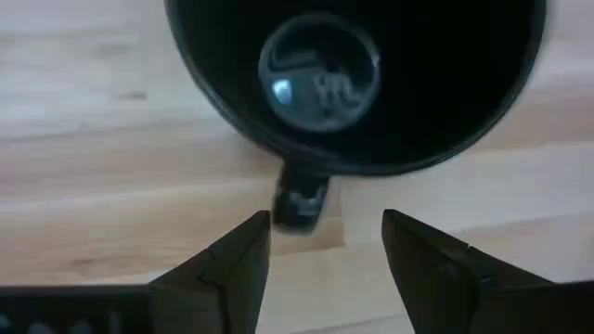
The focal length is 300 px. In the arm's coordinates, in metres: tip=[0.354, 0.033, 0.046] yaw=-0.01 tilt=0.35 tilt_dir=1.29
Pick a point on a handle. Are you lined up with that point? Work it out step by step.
Handle: pixel (302, 186)
Going straight down, the gripper lands at: (325, 218)
Error right in the picture ≈ -0.009 m
Error up in the picture ≈ 0.013 m
Picture right, in the arm's axes = (cos(yaw), sin(yaw)) = (cos(-0.01), sin(-0.01)) = (1.000, -0.010)
Picture up, in the arm's axes = (-sin(yaw), cos(yaw)) = (0.010, 1.000)
Move = error right × picture right + error up × picture up = -0.009 × (1.000, -0.010) + 0.013 × (0.010, 1.000) = (-0.009, 0.013) m
Target = tip + move = (0.354, 0.033) + (-0.009, 0.013) = (0.345, 0.046) m
Length of the move = √((-0.009)² + 0.013²) = 0.016 m
Lined up (within 0.02 m)? 0.016 < 0.02, so yes
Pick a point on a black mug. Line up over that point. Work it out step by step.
Black mug: pixel (405, 70)
Going straight down, the gripper lands at: (325, 218)
Error right in the picture ≈ 0.045 m
Error up in the picture ≈ 0.067 m
Picture right, in the arm's axes = (cos(yaw), sin(yaw)) = (cos(-0.01), sin(-0.01)) = (1.000, -0.010)
Picture up, in the arm's axes = (-sin(yaw), cos(yaw)) = (0.010, 1.000)
Move = error right × picture right + error up × picture up = 0.045 × (1.000, -0.010) + 0.067 × (0.010, 1.000) = (0.046, 0.067) m
Target = tip + move = (0.354, 0.033) + (0.046, 0.067) = (0.400, 0.100) m
Length of the move = √(0.046² + 0.067²) = 0.081 m
Already lined up (within 0.02 m)? 0.081 ≥ 0.02, so no
